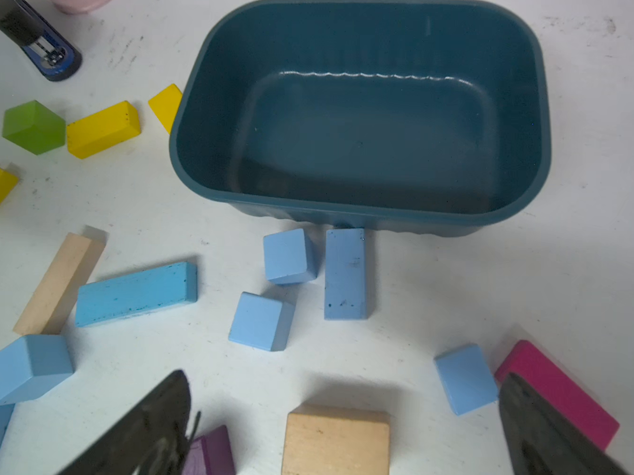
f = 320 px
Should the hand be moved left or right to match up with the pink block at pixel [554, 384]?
right
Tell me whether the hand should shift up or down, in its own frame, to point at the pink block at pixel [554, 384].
down
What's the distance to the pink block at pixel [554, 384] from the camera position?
about 19.0 cm
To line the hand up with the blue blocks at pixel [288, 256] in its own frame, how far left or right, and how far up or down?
4.1 cm to the left / 3.8 cm down
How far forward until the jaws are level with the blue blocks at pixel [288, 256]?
about 12.2 cm
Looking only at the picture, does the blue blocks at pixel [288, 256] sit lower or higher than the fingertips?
higher
